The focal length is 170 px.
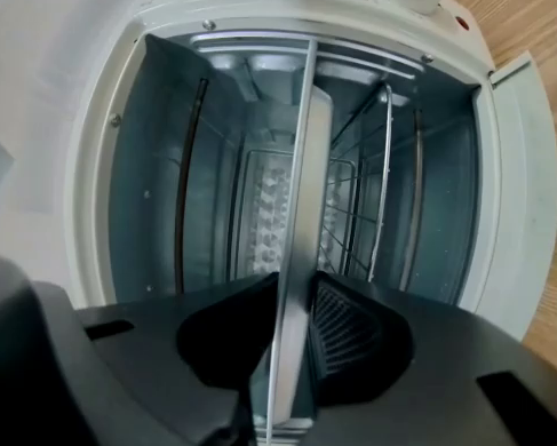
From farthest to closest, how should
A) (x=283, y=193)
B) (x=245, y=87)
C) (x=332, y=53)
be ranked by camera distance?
(x=283, y=193) > (x=245, y=87) > (x=332, y=53)

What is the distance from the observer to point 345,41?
6.4 centimetres

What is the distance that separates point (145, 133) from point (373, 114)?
0.619ft

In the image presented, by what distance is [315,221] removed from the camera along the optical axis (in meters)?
0.094

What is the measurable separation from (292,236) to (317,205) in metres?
0.022

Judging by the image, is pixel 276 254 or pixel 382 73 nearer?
pixel 382 73

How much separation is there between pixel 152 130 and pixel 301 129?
121mm

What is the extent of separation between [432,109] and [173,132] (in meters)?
0.223

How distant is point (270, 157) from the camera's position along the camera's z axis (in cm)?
25.6

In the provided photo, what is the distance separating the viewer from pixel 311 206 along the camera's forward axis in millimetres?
93

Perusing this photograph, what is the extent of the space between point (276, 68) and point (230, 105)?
0.060 m

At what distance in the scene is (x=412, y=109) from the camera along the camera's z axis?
9.8cm

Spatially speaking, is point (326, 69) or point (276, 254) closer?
point (326, 69)

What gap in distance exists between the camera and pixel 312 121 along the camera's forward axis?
0.086 metres

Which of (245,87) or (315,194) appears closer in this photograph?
(315,194)

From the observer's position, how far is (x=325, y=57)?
3.11 inches

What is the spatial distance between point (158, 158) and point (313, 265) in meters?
0.144

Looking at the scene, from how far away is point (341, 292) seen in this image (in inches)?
2.87

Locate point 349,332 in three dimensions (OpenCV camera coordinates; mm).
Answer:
(29, 48, 67)

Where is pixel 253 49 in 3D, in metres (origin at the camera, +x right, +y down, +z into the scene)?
(-0.021, -0.116, 0.083)

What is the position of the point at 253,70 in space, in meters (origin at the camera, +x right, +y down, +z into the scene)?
(-0.022, -0.112, 0.099)

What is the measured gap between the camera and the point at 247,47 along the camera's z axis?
0.081 metres

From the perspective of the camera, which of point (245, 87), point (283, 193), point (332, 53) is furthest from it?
point (283, 193)
